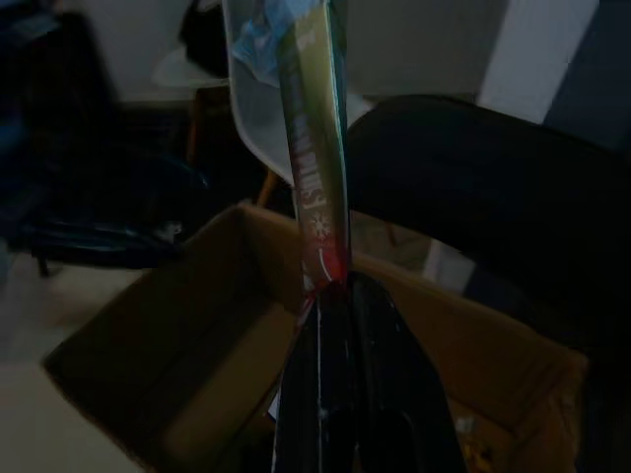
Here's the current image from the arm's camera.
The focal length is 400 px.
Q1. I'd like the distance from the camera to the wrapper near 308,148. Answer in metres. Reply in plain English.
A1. Its depth is about 0.120 meters.

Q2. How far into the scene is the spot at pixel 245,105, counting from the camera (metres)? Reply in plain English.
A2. Roughly 0.862 meters from the viewpoint.

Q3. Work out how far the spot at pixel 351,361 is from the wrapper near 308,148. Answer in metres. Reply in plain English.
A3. Around 0.069 meters.

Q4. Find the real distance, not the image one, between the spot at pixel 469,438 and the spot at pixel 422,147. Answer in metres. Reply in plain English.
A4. Estimated: 0.316 meters.

